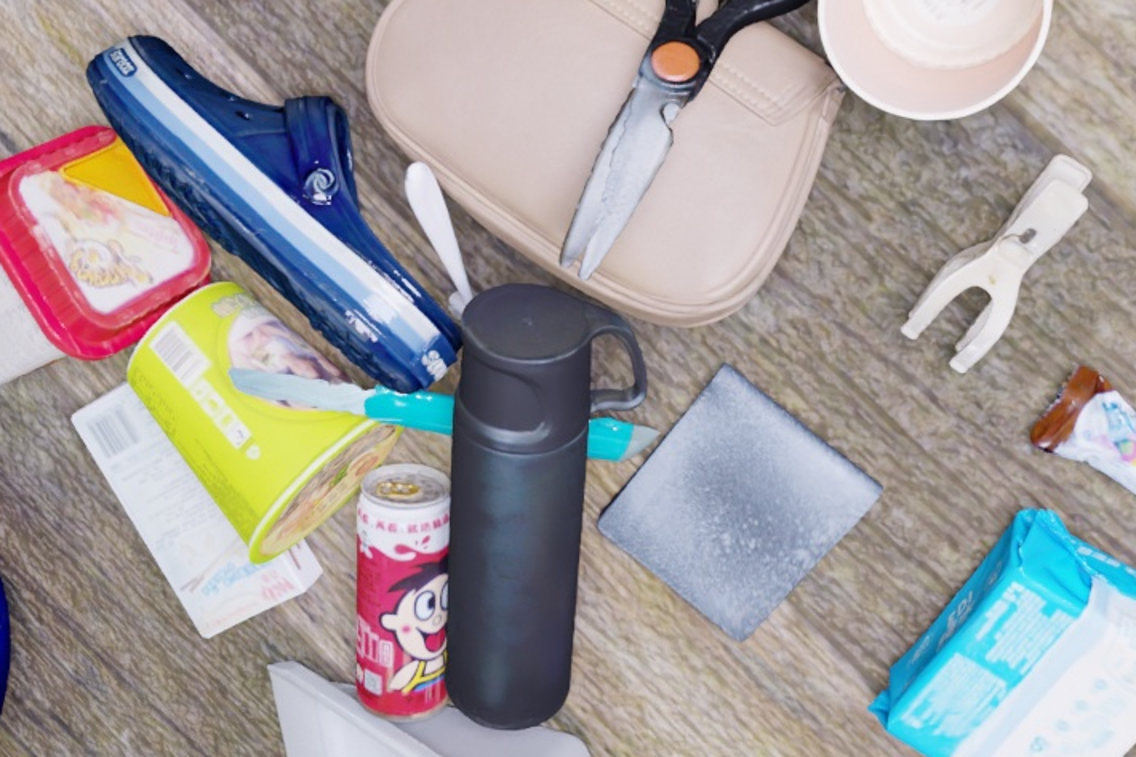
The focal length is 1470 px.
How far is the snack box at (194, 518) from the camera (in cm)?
86.2
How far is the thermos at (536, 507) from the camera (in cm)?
71.9
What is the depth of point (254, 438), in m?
0.73
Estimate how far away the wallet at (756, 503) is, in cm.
73.4
